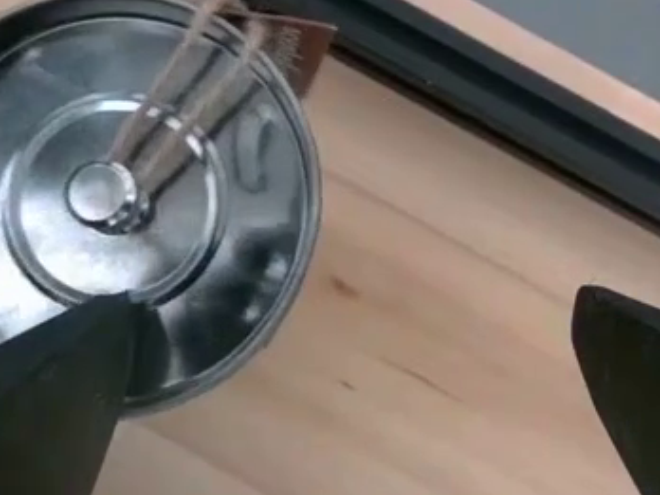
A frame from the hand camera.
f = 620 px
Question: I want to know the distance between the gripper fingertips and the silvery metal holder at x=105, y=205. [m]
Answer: ~0.049 m.

